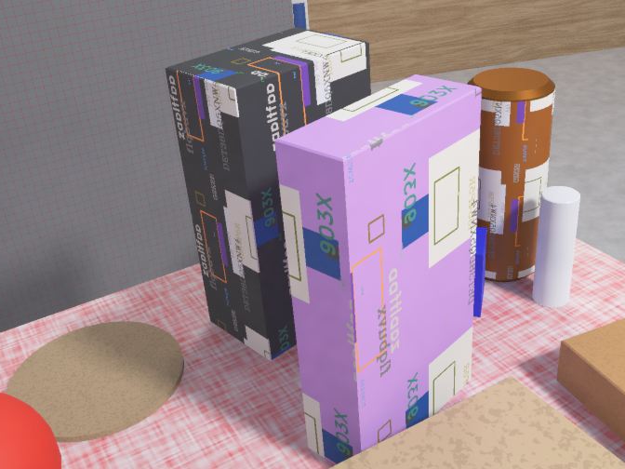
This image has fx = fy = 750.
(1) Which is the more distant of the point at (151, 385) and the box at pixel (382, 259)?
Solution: My answer is the point at (151, 385).
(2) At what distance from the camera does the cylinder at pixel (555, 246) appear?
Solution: That's 45 cm.
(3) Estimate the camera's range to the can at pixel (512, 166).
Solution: 46 cm.
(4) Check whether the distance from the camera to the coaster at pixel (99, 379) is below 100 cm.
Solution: yes
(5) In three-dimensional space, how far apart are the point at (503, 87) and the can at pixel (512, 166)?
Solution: Roughly 5 cm in a straight line.
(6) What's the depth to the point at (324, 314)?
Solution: I'd say 33 cm.
